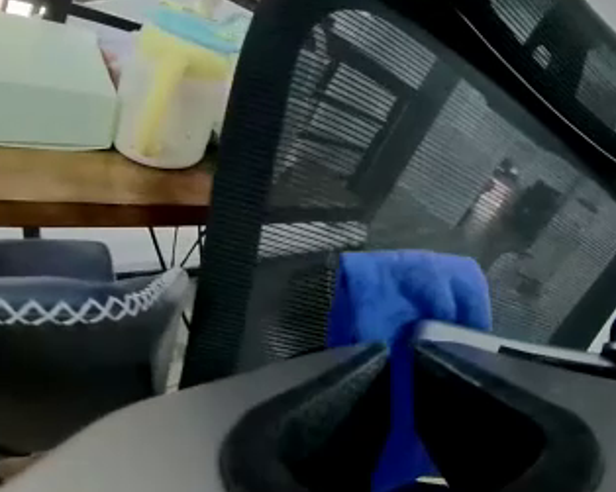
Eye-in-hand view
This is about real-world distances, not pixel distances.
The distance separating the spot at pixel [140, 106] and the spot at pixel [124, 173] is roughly 0.07 m.
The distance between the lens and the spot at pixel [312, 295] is 0.25 m.
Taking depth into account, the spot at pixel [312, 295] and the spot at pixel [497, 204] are 0.18 m apart.
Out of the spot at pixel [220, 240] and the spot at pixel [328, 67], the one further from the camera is the spot at pixel [220, 240].
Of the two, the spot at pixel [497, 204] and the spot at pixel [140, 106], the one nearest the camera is the spot at pixel [497, 204].
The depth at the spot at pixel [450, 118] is 0.20 m.
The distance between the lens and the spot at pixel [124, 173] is 0.30 m.
